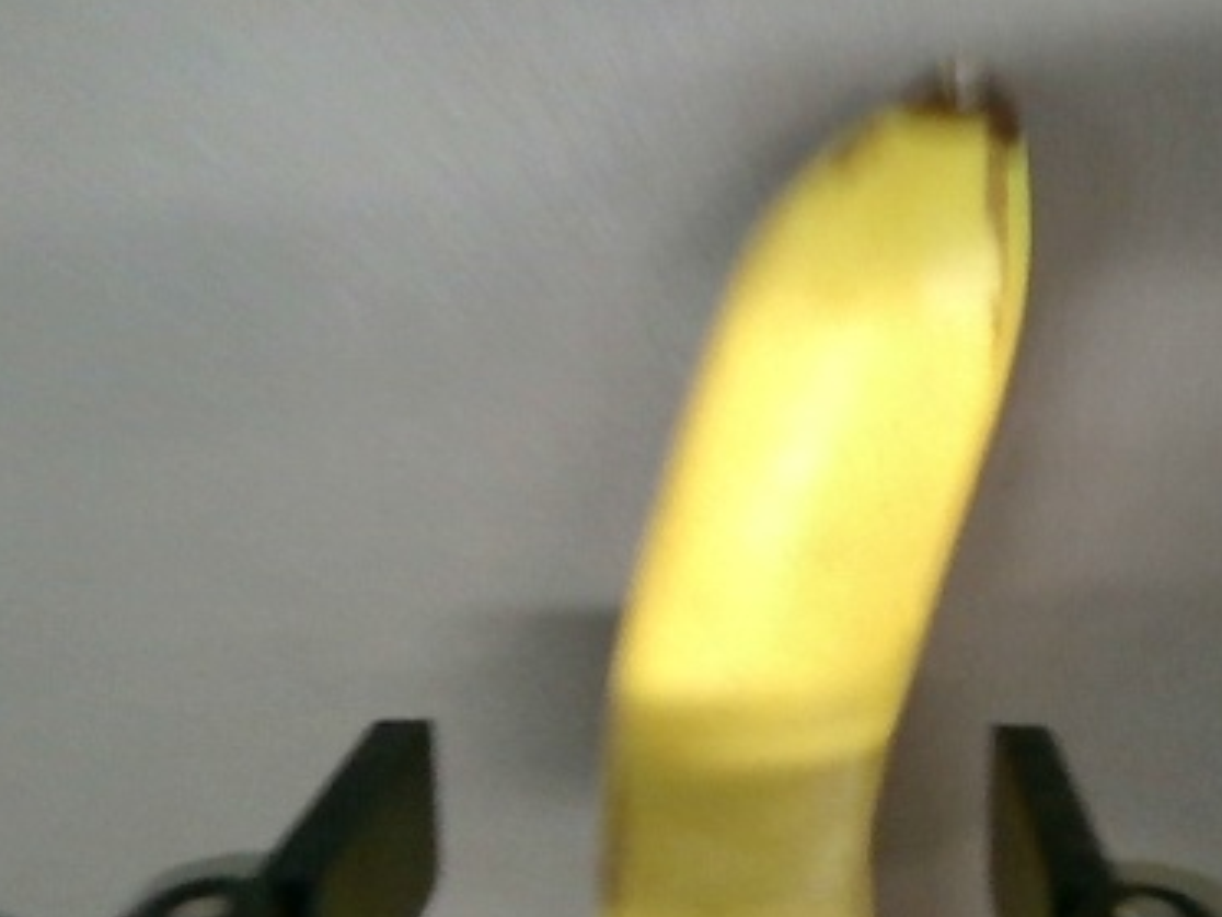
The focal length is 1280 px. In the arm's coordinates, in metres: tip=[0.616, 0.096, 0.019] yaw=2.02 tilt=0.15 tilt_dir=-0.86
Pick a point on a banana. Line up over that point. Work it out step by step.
Banana: at (839, 415)
Going straight down, the gripper lands at: (709, 821)
Offset right in the picture ≈ 0.018 m
Offset up in the picture ≈ 0.054 m
Picture right, in the arm's axes = (cos(yaw), sin(yaw)) = (cos(2.02), sin(2.02)) = (-0.434, 0.901)
Picture up, in the arm's axes = (-sin(yaw), cos(yaw)) = (-0.901, -0.434)
Move = offset right × picture right + offset up × picture up = 0.018 × (-0.434, 0.901) + 0.054 × (-0.901, -0.434) = (-0.056, -0.007) m
Target = tip + move = (0.616, 0.096) + (-0.056, -0.007) = (0.560, 0.089) m
Length of the move = √((-0.056)² + (-0.007)²) = 0.056 m
Lined up before the move (within 0.02 m)? 0.056 ≥ 0.02, so no
